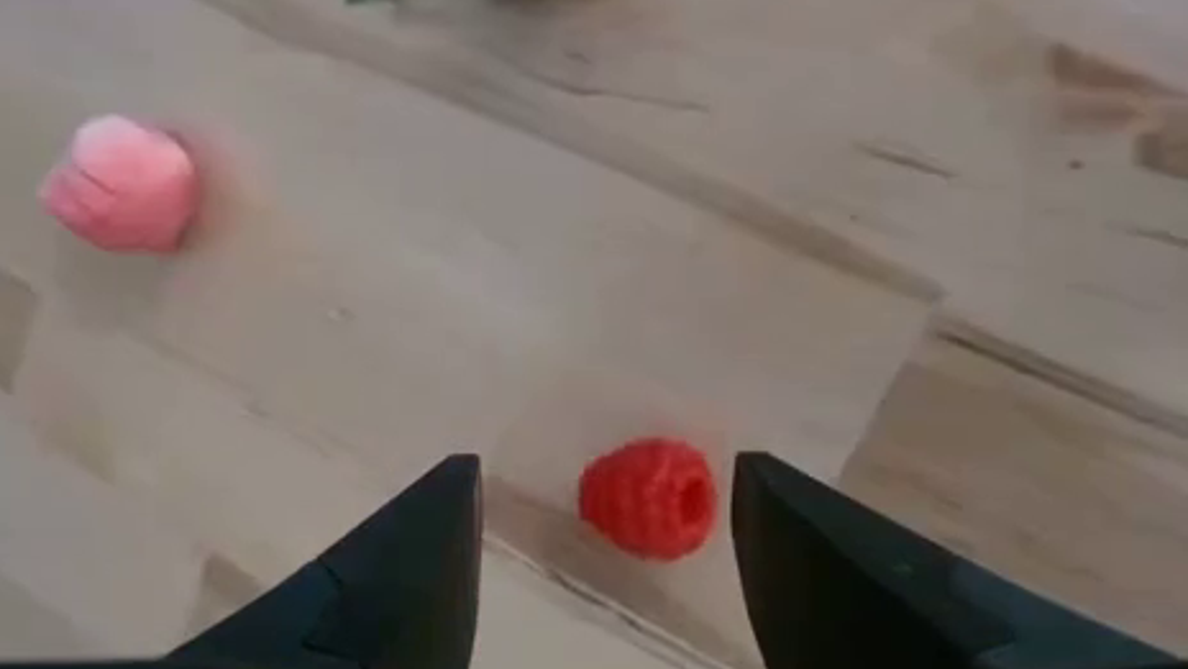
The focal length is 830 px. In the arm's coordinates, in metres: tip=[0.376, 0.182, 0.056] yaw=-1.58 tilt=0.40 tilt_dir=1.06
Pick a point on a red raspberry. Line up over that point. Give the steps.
Red raspberry: pixel (649, 498)
Where the gripper would land: (702, 390)
Error right in the picture ≈ -0.007 m
Error up in the picture ≈ -0.017 m
Picture right, in the arm's axes = (cos(yaw), sin(yaw)) = (cos(-1.58), sin(-1.58)) = (-0.009, -1.000)
Picture up, in the arm's axes = (-sin(yaw), cos(yaw)) = (1.000, -0.009)
Move = error right × picture right + error up × picture up = -0.007 × (-0.009, -1.000) + (-0.017) × (1.000, -0.009) = (-0.017, 0.007) m
Target = tip + move = (0.376, 0.182) + (-0.017, 0.007) = (0.359, 0.189) m
Distance to move = √((-0.017)² + 0.007²) = 0.018 m
Lined up before the move (within 0.02 m)? 0.018 < 0.02, so yes
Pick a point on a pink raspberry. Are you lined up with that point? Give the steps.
Pink raspberry: pixel (121, 185)
Where the gripper would land: (702, 390)
Error right in the picture ≈ -0.120 m
Error up in the picture ≈ 0.041 m
Picture right, in the arm's axes = (cos(yaw), sin(yaw)) = (cos(-1.58), sin(-1.58)) = (-0.009, -1.000)
Picture up, in the arm's axes = (-sin(yaw), cos(yaw)) = (1.000, -0.009)
Move = error right × picture right + error up × picture up = -0.120 × (-0.009, -1.000) + 0.041 × (1.000, -0.009) = (0.042, 0.120) m
Target = tip + move = (0.376, 0.182) + (0.042, 0.120) = (0.418, 0.302) m
Distance to move = √(0.042² + 0.120²) = 0.127 m
Lined up (within 0.02 m)? 0.127 ≥ 0.02, so no
